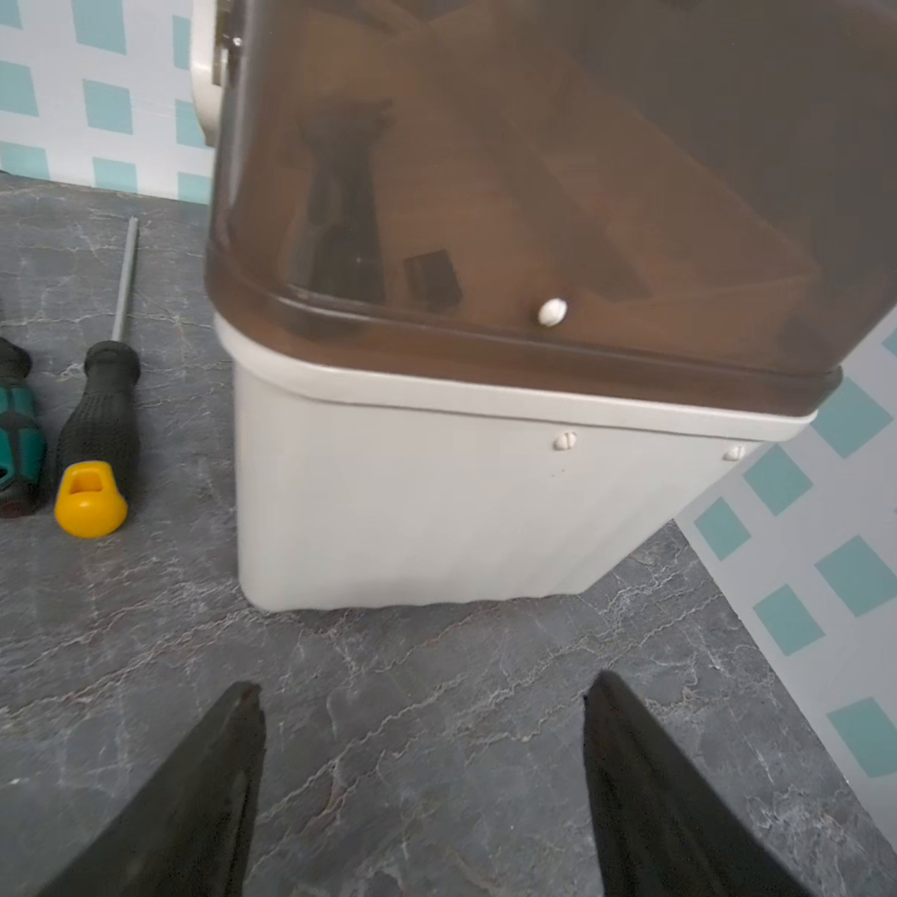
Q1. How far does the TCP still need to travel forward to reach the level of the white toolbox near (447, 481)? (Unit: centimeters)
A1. 6.6 cm from the fingertips.

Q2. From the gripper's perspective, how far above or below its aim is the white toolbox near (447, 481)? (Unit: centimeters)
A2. The white toolbox near (447, 481) is 0.9 cm up.

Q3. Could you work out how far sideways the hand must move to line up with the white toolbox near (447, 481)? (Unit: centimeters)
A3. Just about 0.8 cm right.

